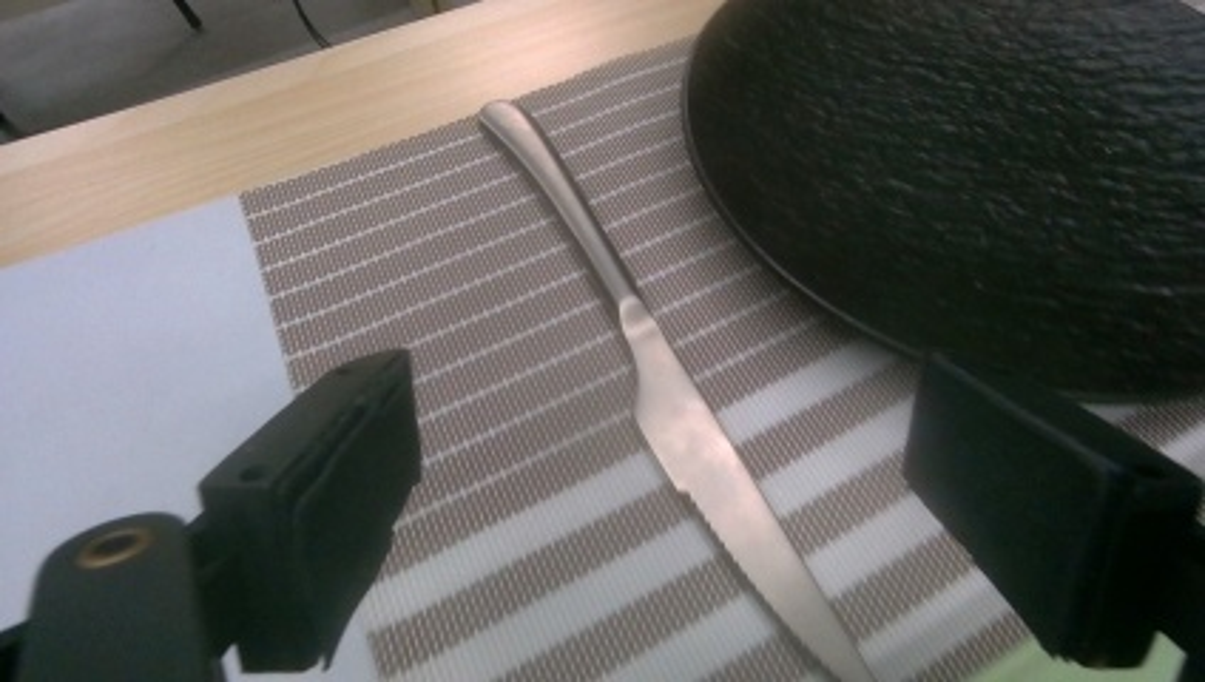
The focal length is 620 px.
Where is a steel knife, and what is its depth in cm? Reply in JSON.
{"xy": [669, 399], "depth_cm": 18.0}
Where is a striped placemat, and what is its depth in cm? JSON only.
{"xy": [470, 373], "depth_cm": 18.7}
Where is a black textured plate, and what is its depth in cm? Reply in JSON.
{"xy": [979, 157], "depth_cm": 21.3}
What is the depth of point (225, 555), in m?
0.063
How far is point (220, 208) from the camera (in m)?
0.219
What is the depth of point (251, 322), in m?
0.196
